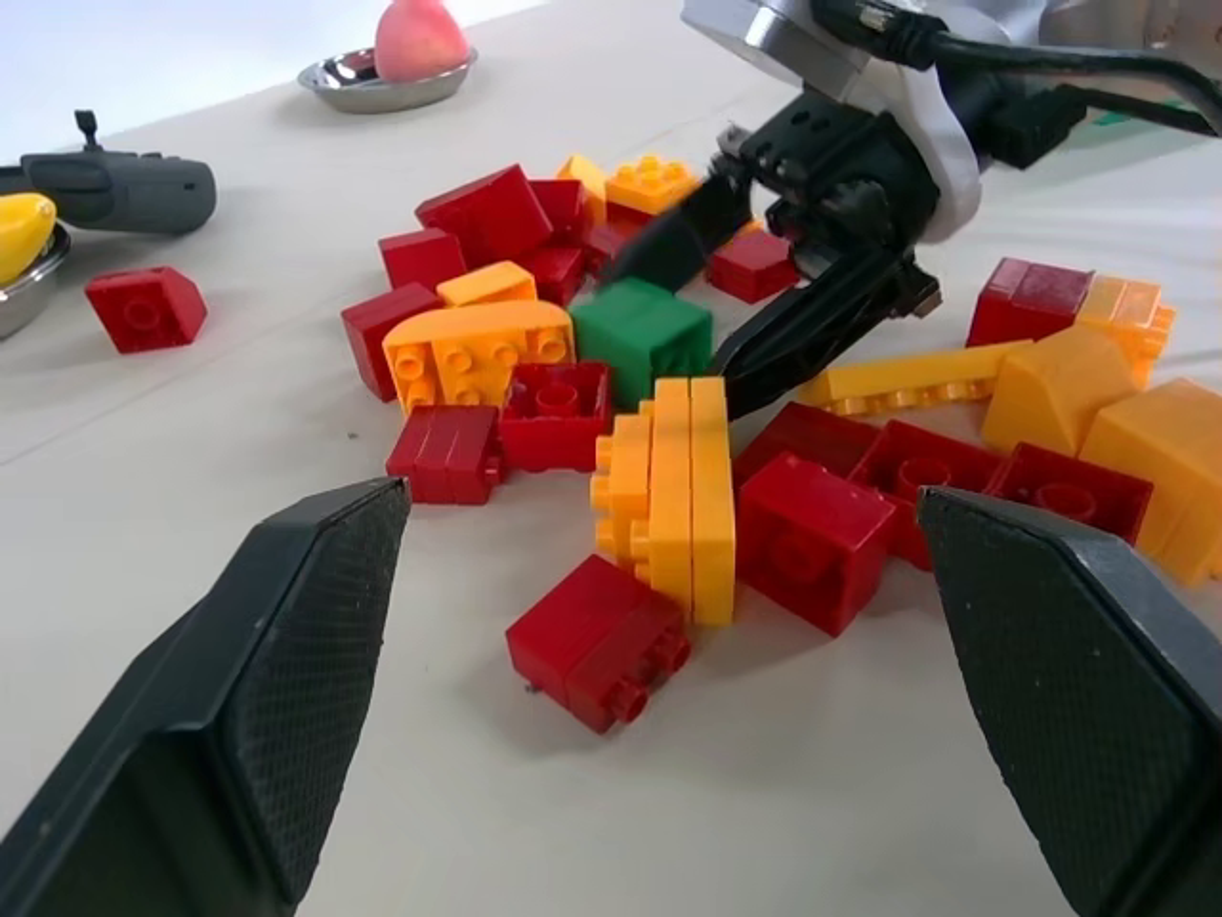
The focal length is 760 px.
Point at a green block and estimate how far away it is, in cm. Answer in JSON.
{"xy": [652, 335], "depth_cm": 24.7}
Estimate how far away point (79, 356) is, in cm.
35.0
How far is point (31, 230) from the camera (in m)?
0.354
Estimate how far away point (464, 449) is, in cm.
24.2
